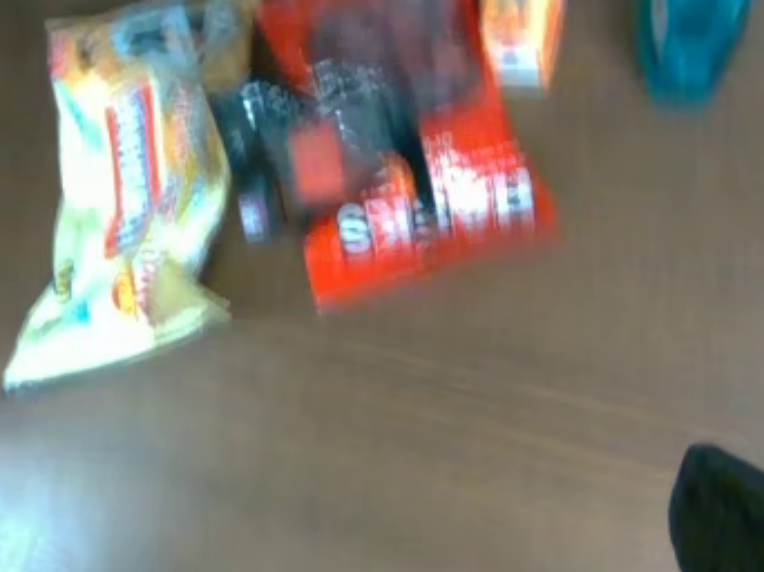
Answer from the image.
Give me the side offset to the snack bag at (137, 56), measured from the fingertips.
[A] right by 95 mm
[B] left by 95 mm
[B]
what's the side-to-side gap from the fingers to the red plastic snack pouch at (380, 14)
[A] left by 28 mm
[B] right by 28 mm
[B]
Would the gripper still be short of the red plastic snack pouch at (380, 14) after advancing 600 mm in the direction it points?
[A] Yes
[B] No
[B]
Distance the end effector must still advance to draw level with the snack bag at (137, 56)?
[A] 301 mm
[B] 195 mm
[A]
